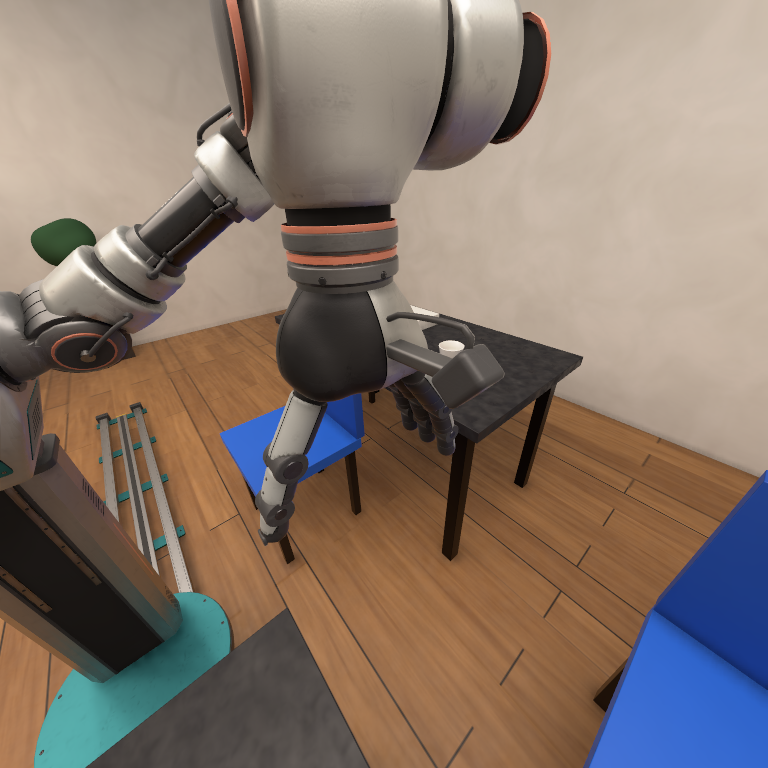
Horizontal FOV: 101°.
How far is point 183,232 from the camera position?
1.297 ft

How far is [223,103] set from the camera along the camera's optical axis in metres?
3.16

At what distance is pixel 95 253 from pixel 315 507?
4.685 feet

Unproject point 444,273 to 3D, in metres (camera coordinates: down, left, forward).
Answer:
(-0.971, -0.532, 2.742)

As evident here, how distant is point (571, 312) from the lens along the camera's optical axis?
6.769 feet

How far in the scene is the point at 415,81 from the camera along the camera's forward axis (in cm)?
11.6

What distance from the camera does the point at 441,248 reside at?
8.768 feet

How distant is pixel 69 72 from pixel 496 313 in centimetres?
392.5

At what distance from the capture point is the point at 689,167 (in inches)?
57.15

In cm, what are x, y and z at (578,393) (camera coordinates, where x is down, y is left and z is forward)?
(6.8, -138.2, 221.8)

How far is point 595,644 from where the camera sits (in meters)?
1.07

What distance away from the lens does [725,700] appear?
607 millimetres

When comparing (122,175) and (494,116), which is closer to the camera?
(494,116)

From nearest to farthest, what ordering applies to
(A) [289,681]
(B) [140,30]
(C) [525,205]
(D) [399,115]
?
1. (D) [399,115]
2. (A) [289,681]
3. (C) [525,205]
4. (B) [140,30]

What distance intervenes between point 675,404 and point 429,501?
1553 millimetres

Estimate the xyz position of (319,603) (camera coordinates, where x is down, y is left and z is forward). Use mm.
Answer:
(848, 249, 1206)

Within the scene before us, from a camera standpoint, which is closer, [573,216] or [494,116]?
[494,116]

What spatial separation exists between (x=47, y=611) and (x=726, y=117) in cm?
279.5

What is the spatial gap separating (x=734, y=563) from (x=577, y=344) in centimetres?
176.2

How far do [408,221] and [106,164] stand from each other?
2769mm

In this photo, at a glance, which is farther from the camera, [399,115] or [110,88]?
[110,88]

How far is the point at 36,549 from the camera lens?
0.62 meters

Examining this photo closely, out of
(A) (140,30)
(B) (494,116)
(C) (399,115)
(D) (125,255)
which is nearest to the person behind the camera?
(C) (399,115)
